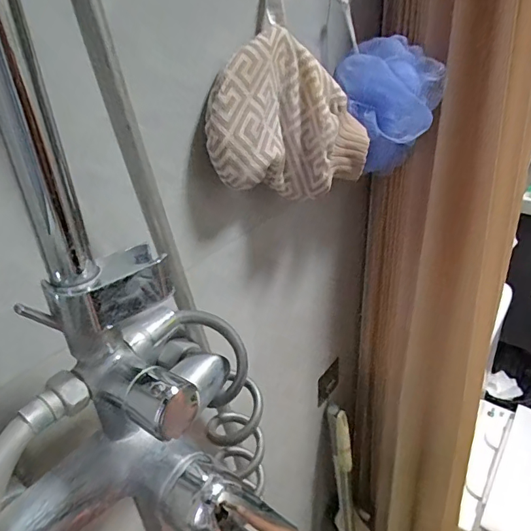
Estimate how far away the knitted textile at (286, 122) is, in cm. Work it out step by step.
Edge pixels: (286, 29), (287, 198)
True size ≈ 14.5 cm
Size in pixels = √((287 - 286)² + (198 - 29)²) = 169 px
Focal length ≈ 460 px
Distance = focal length × true size / size in pixels = 460 × 14.5 / 169 = 39.5 cm
